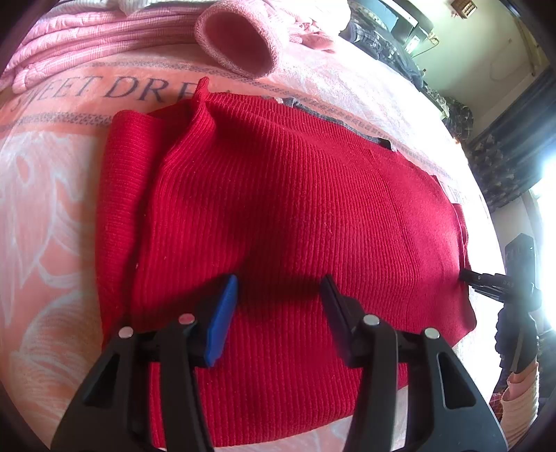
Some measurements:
Which is the more faraway one, the spot at <331, 204> or the spot at <125, 219>? Reply in plain English.
The spot at <331, 204> is the more distant one.

What's the distance to the spot at <231, 81> from the camera position in metres? Round it. Reply in plain English.
Approximately 0.19 m.

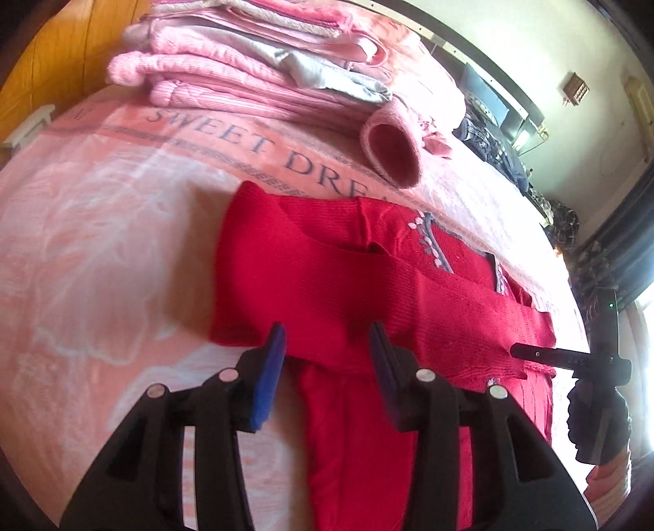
Which is the more faraway one, the spot at <522, 197> or the spot at <379, 139>? Reply in plain English.
The spot at <522, 197> is the more distant one.

What's the distance to the spot at <515, 338> from the camera position in metres? Round it. Reply in plain English.
Approximately 0.26 m.

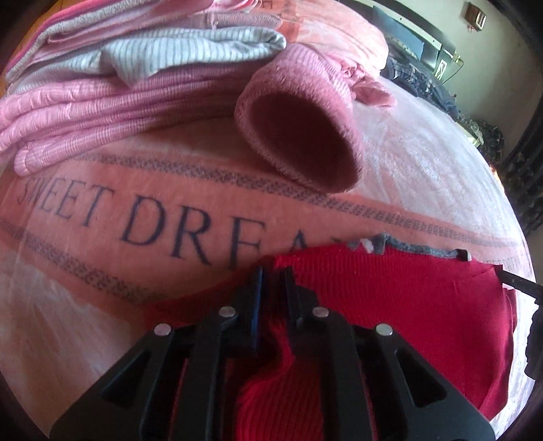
Which is the more faraway one, the spot at <379, 340> or the spot at <151, 150>? Reply in plain English.
The spot at <151, 150> is the more distant one.

What's the distance to the spot at <135, 146> from the camera position in metres? Round it. Reply in plain English.
Approximately 0.17 m.

